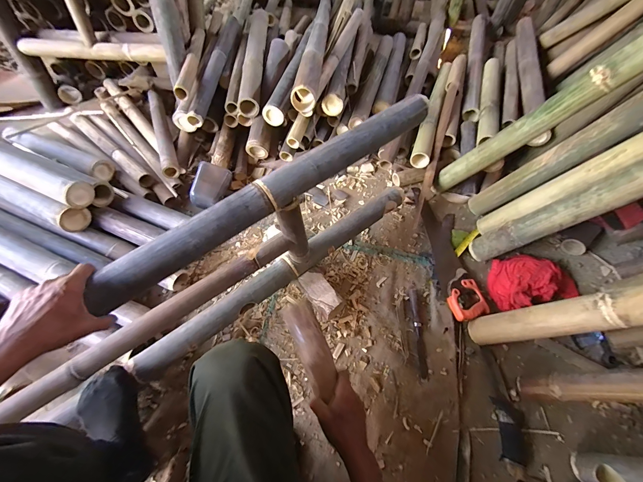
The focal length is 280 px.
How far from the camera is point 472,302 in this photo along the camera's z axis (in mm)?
791

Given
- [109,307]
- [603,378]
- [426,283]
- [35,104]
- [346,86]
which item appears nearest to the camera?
[109,307]

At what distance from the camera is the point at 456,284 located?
790 mm

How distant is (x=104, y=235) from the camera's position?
0.829 m

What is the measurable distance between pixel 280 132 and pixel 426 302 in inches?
30.62

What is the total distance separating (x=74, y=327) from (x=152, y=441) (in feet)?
1.275

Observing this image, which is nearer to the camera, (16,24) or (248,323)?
(248,323)

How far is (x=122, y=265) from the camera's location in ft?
1.450

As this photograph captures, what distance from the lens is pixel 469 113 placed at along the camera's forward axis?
3.625ft

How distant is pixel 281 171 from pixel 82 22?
43.97 inches

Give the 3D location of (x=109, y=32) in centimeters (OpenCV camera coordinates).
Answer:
(-82.0, -80.6, 107.9)

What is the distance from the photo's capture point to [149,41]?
1.077 m

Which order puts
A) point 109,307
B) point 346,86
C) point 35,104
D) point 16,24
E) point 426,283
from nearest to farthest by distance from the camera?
point 109,307, point 426,283, point 346,86, point 16,24, point 35,104

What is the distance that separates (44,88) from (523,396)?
2053 mm

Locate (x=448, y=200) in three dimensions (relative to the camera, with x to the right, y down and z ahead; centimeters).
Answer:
(45.3, -14.4, 99.2)

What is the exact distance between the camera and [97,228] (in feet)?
2.739

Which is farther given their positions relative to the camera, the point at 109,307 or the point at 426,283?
the point at 426,283

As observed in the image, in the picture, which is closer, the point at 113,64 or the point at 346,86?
the point at 346,86

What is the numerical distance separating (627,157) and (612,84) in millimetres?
172

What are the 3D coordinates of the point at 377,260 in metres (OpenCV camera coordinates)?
(0.178, 0.061, 0.877)

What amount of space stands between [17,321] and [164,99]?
1193 mm

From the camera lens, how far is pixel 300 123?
948mm

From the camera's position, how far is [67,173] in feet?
2.684
